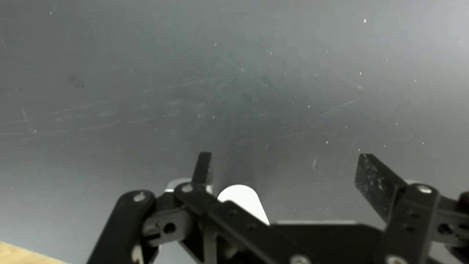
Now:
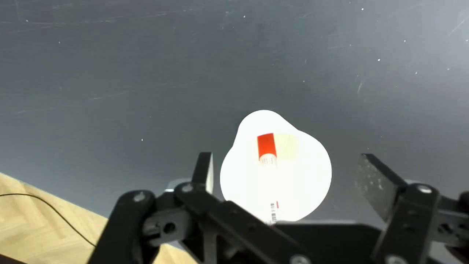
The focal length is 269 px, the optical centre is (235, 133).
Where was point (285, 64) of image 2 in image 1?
[251, 150]
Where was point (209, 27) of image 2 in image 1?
[186, 127]
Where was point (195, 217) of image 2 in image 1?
on the gripper
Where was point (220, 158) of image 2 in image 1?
hidden
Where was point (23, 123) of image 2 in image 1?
[35, 208]
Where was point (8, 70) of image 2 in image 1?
[21, 169]
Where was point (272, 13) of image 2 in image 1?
[236, 114]
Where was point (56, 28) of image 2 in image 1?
[60, 135]
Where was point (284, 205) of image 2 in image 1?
out of view
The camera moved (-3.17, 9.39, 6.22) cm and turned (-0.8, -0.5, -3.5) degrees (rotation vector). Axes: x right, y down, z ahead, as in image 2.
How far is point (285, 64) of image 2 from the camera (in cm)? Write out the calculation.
Same point in image 1: (251, 150)
Lens distortion: small
Corrected for the turn = (251, 150) rotated by (0.8, 0.5, 3.5) degrees = (252, 147)
Disparity in y = 147 - 64 = 83 px
Pixels from centre = 147 - 133 = 14 px
Depth = (focal length × move down - pixels from centre × move ahead) / disparity = (269 × 9.39 - 14 × 6.22) / 83 = (2525.91 - 87.08) / 83 = 2438.83 / 83 = 29.4 cm
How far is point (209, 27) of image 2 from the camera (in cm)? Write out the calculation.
Same point in image 1: (186, 127)
Lens distortion: small
Corrected for the turn = (186, 127) rotated by (0.8, 0.5, 3.5) degrees = (189, 120)
Disparity in y = 120 - 27 = 93 px
Pixels from centre = 120 - 133 = -13 px
Depth = (focal length × move down - pixels from centre × move ahead) / disparity = (269 × 9.39 - (-13) × 6.22) / 93 = (2525.91 - (-80.86)) / 93 = 2606.77 / 93 = 28.0 cm
